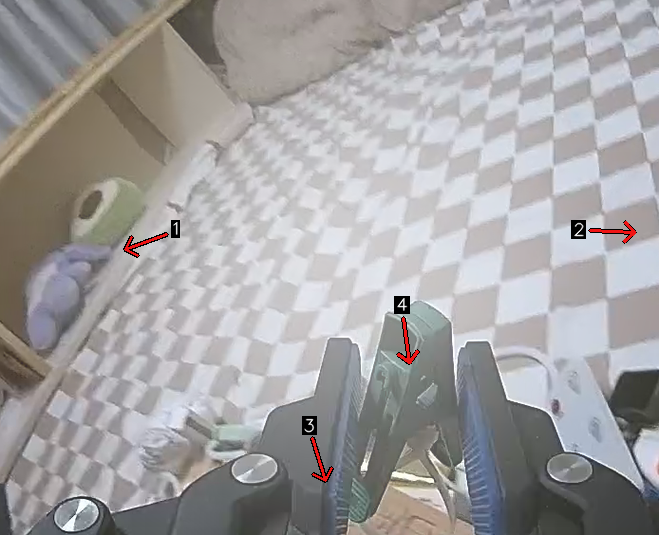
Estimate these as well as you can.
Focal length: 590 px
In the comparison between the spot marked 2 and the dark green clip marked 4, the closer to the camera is the dark green clip marked 4.
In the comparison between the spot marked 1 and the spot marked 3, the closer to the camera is the spot marked 3.
